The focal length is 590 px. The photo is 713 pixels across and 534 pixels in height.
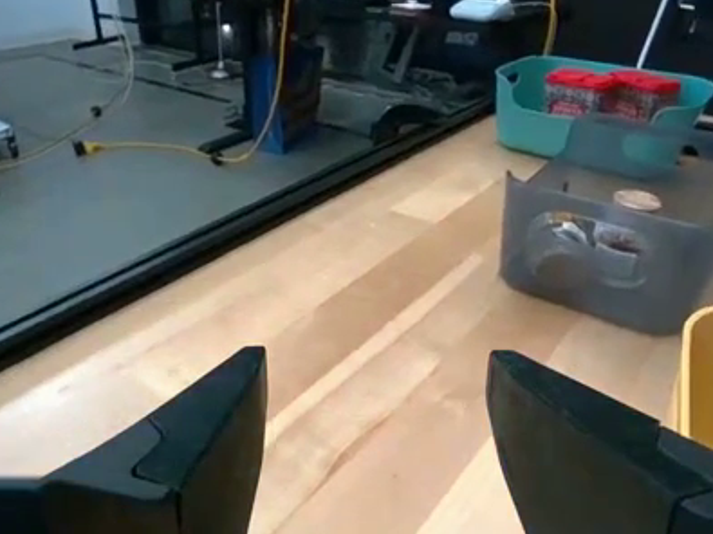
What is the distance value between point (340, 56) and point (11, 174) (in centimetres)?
202.5

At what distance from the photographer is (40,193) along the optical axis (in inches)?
102.69

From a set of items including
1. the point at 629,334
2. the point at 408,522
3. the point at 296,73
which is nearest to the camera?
the point at 408,522

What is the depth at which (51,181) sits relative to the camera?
2725 mm

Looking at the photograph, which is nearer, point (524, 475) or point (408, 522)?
point (524, 475)

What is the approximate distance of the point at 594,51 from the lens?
107.18 inches

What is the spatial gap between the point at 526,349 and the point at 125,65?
4.492 meters

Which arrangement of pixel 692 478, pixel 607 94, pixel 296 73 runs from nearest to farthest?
pixel 692 478, pixel 607 94, pixel 296 73

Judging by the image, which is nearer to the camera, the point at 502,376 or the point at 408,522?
the point at 502,376

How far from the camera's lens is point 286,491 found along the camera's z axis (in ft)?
0.923

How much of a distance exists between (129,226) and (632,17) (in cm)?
229.6

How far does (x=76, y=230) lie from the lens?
2335mm

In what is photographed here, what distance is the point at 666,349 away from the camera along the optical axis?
0.393 metres

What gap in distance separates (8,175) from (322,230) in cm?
286.3

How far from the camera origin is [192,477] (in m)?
0.062

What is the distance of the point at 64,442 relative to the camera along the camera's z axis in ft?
0.981

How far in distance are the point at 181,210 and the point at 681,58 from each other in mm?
1938

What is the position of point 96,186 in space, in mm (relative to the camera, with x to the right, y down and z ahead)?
(-1241, -383, 2700)

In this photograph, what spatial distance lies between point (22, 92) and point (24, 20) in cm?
75.0

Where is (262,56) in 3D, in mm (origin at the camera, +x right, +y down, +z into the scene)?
(-467, -1034, 2868)

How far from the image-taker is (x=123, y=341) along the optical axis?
375 mm

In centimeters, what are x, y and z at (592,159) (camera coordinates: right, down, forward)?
(21.8, -10.0, 56.4)

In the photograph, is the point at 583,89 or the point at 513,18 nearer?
the point at 583,89
